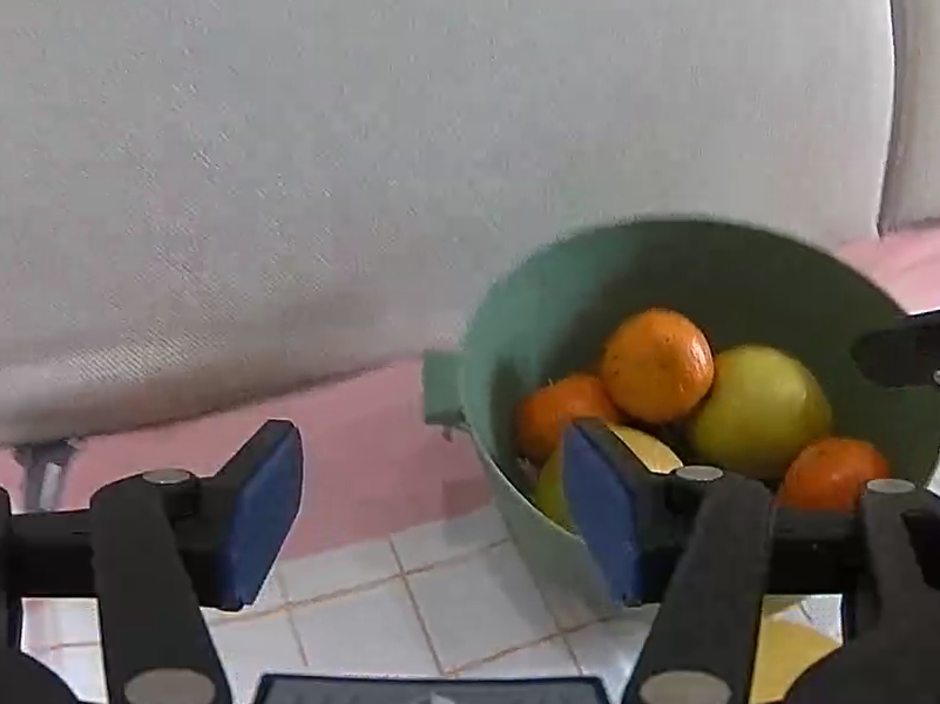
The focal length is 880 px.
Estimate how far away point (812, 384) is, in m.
0.345
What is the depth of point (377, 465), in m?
0.389
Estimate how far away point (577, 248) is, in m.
0.396
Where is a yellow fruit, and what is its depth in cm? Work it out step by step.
Position in the image: (657, 359)
Opposite edges: (617, 405), (696, 326)
Size in pixels = sqrt((696 - 617)**2 + (405 - 326)**2) = 112 px
True size ~ 4.6 cm
Distance = focal length * true size / size in pixels = 880 * 4.6 / 112 = 36.1 cm
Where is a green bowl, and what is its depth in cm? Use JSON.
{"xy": [546, 317], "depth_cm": 39.6}
